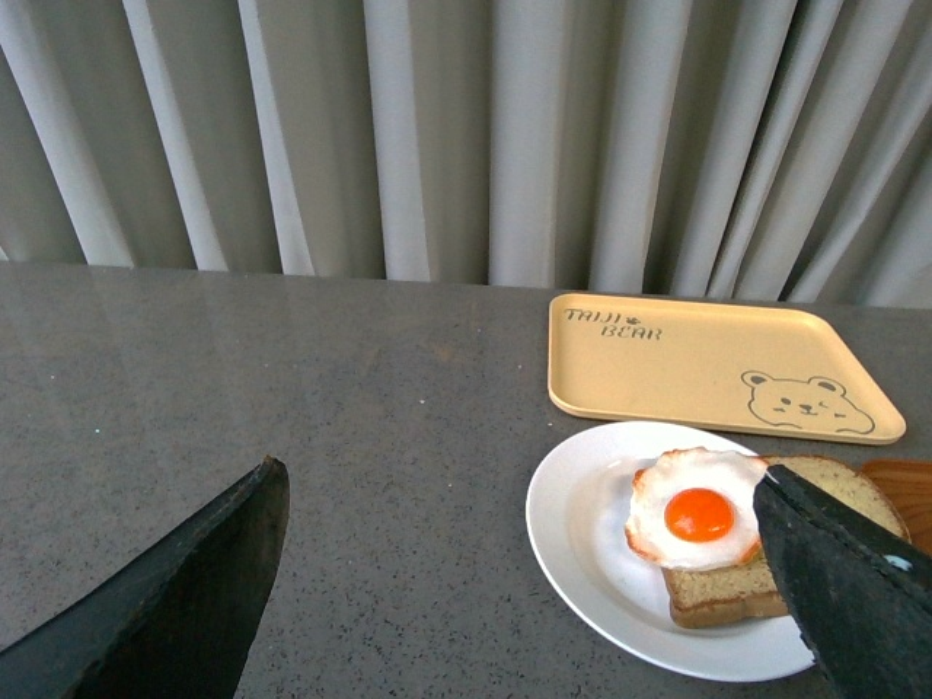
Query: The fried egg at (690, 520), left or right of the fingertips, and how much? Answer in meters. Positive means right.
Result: 0.131
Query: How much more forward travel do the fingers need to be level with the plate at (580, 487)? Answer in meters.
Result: 0.232
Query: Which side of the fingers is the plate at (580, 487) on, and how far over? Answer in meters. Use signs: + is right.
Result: 0.073
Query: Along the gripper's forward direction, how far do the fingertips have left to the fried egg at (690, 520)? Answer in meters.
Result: 0.182
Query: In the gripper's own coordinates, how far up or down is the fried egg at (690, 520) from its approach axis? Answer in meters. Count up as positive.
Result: -0.198
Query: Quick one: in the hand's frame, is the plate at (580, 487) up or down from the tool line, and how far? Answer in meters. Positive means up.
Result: -0.215
